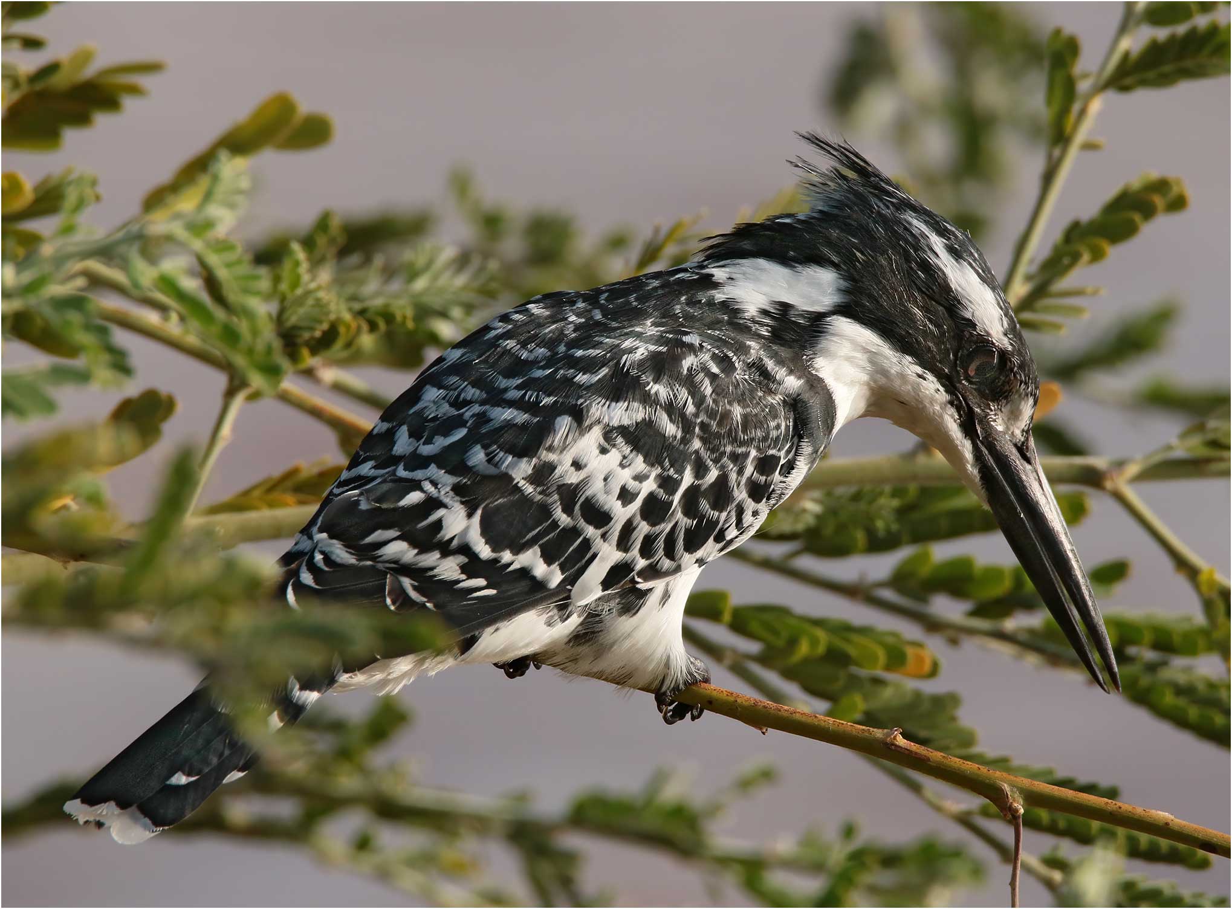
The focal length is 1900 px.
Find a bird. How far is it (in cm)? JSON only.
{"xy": [650, 466], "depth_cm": 39.4}
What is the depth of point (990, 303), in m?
0.420
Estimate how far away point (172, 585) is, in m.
0.236
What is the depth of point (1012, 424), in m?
0.426
